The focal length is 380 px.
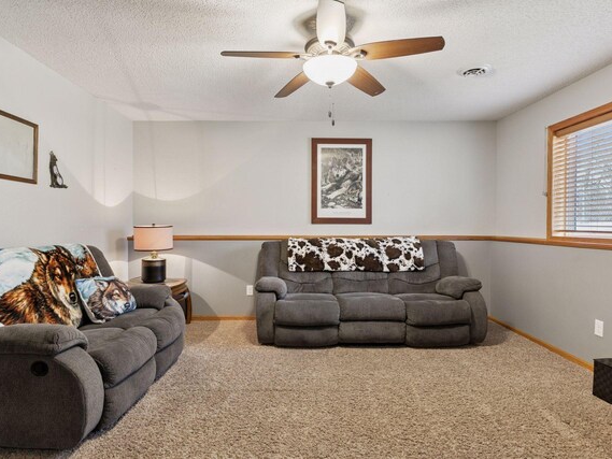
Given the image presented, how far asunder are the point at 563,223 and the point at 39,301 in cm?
411

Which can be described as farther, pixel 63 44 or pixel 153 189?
pixel 153 189

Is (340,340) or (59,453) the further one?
(340,340)

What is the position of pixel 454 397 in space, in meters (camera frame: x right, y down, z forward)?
(0.95, 1.07, 2.42)

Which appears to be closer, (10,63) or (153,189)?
(10,63)

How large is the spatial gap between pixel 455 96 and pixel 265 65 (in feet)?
6.07

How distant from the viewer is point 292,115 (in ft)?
13.7

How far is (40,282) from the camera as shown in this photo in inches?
93.2

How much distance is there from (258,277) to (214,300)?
0.58m

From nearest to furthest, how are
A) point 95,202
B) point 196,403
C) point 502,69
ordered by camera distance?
point 196,403
point 502,69
point 95,202

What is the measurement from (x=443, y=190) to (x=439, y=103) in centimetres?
110

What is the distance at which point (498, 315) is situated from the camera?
4.25 meters

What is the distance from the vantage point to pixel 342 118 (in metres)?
4.33

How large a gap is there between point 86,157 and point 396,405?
337 centimetres

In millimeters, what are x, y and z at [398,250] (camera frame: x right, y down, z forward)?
(981, 229, 4007)

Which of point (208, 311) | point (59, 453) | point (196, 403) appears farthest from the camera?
point (208, 311)

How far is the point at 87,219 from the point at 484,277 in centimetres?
430

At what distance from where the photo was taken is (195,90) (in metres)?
3.39

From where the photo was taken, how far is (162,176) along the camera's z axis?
4418 millimetres

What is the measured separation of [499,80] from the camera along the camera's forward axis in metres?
3.13

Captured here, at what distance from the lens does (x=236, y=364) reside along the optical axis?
9.73 feet

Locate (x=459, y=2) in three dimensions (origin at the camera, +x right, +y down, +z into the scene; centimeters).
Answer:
(84, -124, 206)

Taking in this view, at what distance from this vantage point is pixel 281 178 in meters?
4.43
